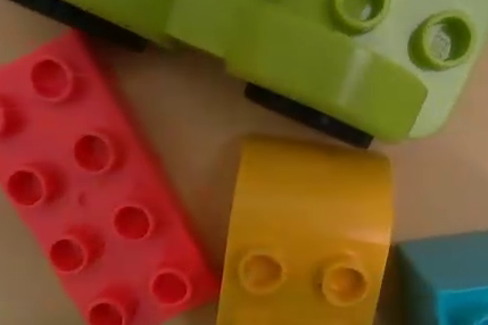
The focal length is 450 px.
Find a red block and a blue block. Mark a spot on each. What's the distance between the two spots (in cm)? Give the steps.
Red block: at (90, 188), depth ≈ 9.5 cm
Blue block: at (487, 290), depth ≈ 8.5 cm
Offset across the image ≈ 8.3 cm
Depth offset = 9.5 − 8.5 = 1.0 cm
Straight-line distance = √(offset across the image² + depth offset²) = √(8.3² + 1.0²) = 8.4 cm
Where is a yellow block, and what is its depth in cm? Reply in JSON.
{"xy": [305, 210], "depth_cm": 8.6}
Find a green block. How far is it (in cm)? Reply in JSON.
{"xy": [249, 16], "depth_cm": 7.5}
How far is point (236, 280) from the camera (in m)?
0.090
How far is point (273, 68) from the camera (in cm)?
7.5
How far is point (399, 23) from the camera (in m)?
0.077
